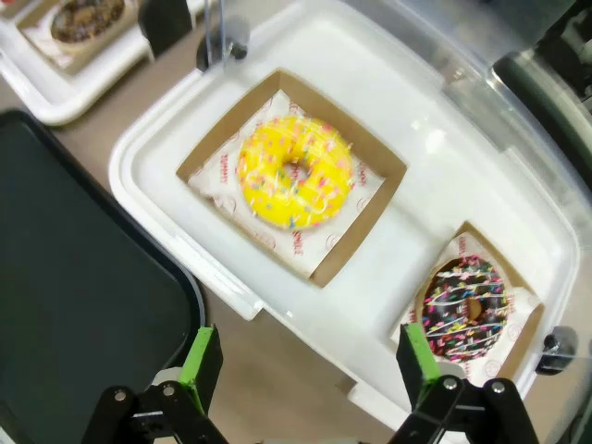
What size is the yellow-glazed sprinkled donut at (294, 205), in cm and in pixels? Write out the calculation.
Real size ≈ 8.7 cm
Edge pixels: (284, 117), (306, 226)
Apparent size = sqrt((306 - 284)^2 + (226 - 117)^2) = 111 px
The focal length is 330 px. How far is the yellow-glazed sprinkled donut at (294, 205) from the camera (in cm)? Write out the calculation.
Distance from the camera = focal length * real size / apparent size = 330 * 8.7 / 111 = 25.9 cm
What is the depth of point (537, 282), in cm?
29.4
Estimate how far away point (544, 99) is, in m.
0.096
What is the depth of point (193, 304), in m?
0.251
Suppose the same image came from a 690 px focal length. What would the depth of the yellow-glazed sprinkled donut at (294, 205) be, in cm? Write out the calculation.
Distance from the camera = focal length * real size / apparent size = 690 * 8.7 / 111 = 54.1 cm
